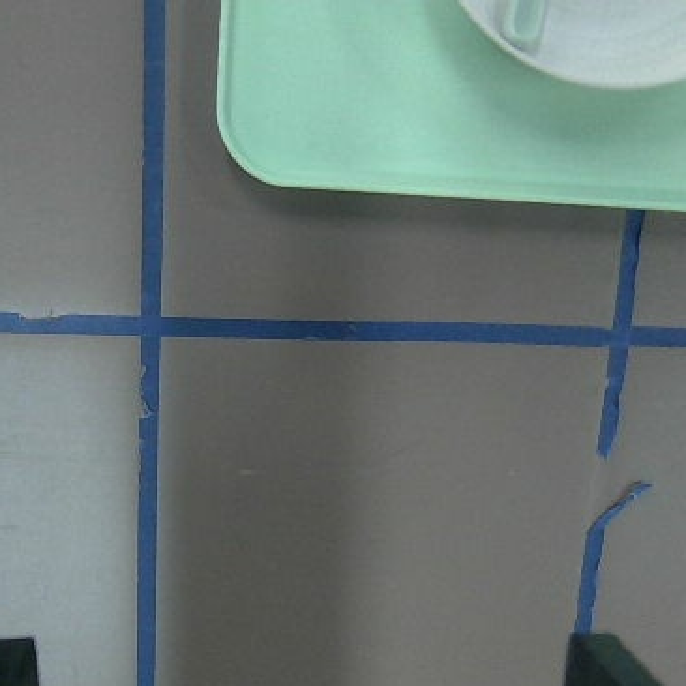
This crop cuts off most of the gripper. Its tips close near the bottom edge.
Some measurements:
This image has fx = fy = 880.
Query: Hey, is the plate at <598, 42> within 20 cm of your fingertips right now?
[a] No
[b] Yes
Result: a
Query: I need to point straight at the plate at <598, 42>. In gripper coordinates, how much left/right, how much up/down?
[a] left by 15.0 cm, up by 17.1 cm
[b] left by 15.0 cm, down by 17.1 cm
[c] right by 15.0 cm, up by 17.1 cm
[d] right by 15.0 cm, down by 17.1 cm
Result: c
